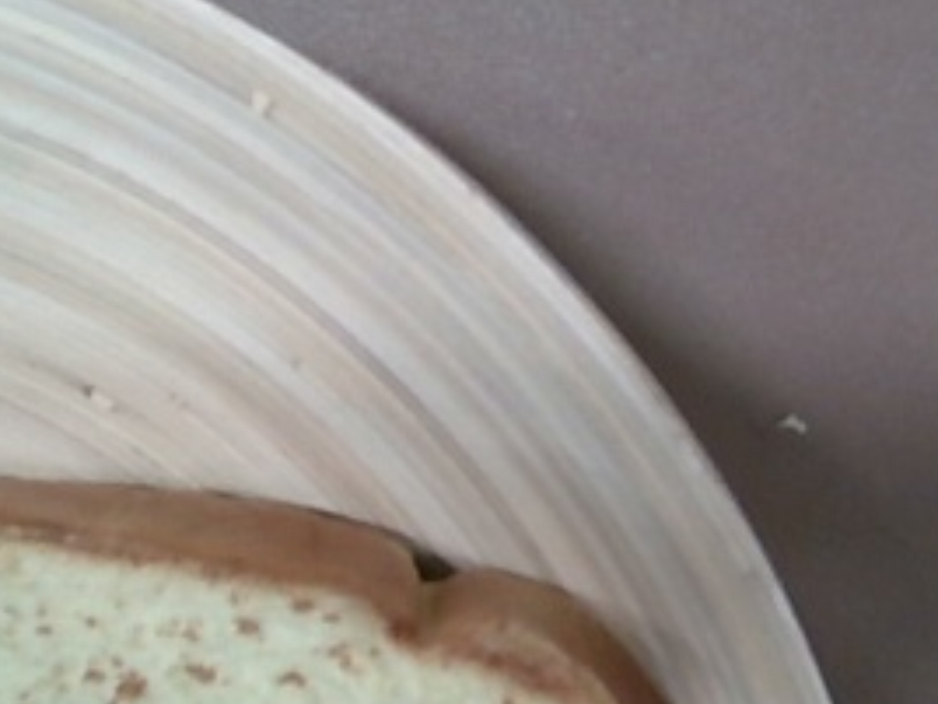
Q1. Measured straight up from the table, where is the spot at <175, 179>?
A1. around 3.8 cm

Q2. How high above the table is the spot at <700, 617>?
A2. around 4.0 cm

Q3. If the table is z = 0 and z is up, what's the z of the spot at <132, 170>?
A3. around 3.7 cm

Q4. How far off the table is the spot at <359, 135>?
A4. around 4.5 cm

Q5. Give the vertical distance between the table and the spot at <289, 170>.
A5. around 4.1 cm

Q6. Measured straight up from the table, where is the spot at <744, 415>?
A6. around 0.0 cm

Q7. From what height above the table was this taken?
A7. around 18.2 cm

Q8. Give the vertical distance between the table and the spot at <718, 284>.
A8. around 0.0 cm

